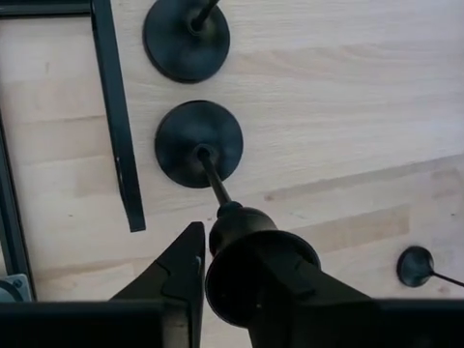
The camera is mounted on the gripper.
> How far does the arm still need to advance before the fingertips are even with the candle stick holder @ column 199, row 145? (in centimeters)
13.5 cm in the pointing direction.
